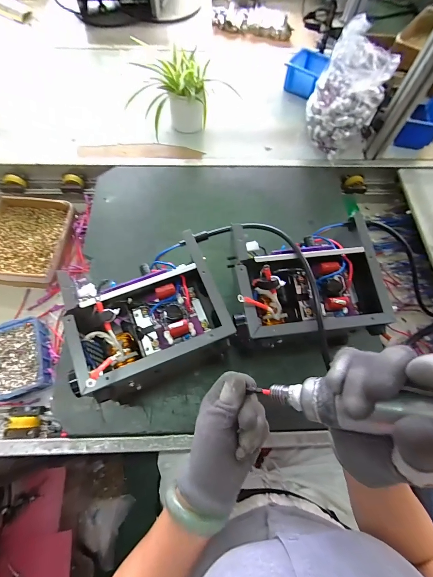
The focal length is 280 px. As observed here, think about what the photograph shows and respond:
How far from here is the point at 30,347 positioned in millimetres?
545

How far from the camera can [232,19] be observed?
109.0 cm

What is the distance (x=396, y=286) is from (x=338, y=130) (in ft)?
1.288

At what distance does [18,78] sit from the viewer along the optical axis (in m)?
0.816

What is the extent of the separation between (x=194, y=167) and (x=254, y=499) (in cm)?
69.4

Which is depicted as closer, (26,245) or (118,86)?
(26,245)

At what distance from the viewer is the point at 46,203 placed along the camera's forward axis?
69.4cm

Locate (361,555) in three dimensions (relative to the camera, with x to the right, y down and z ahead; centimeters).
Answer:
(12.4, 22.8, 23.6)

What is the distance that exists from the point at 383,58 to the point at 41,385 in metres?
0.955

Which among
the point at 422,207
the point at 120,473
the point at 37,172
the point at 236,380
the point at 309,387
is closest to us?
the point at 309,387

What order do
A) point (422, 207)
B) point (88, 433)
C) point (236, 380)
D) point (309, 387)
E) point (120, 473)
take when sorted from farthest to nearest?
point (120, 473), point (422, 207), point (88, 433), point (236, 380), point (309, 387)

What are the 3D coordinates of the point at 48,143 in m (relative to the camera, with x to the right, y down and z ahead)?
(-0.439, -0.380, 0.725)

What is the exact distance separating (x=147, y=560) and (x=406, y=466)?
0.284 metres

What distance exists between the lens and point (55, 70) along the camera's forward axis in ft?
2.759

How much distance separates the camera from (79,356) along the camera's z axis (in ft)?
1.157

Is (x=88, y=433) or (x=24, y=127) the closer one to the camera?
(x=88, y=433)

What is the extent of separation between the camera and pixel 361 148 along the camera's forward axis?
0.726 m

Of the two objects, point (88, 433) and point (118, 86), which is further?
point (118, 86)

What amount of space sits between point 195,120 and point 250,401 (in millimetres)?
683

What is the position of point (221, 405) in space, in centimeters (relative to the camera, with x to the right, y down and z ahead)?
(0.5, 12.5, 29.7)

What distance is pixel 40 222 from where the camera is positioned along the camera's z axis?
0.687m

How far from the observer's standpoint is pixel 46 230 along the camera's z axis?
2.201ft

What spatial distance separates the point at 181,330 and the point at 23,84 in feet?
3.068
